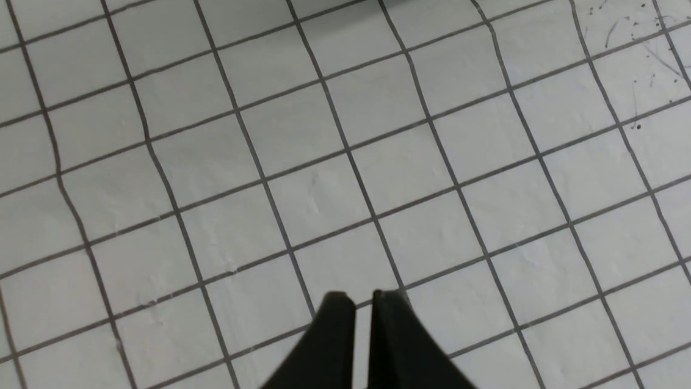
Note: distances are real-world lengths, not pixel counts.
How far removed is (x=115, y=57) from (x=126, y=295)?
129mm

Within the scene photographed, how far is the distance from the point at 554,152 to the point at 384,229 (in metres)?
0.103

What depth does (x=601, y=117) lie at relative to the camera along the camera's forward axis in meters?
0.306

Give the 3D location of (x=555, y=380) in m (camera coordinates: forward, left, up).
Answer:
(0.282, -0.107, -0.095)

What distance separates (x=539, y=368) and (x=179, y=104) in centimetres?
23.5

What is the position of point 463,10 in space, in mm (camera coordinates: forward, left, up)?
(313, -67, 105)

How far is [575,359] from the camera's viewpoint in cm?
28.4

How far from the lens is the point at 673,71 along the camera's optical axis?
0.311m

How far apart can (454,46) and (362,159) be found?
0.084m

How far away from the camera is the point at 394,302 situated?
0.353 ft

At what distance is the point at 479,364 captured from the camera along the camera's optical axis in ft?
0.927

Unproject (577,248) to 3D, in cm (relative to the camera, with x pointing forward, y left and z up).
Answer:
(29.4, -12.4, -2.9)

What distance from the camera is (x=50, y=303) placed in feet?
0.934

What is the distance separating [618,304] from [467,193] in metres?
0.097

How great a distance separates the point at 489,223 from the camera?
296 millimetres

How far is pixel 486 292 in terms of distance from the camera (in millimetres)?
290

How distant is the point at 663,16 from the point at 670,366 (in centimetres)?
19.5

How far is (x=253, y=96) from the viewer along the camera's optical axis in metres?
0.303
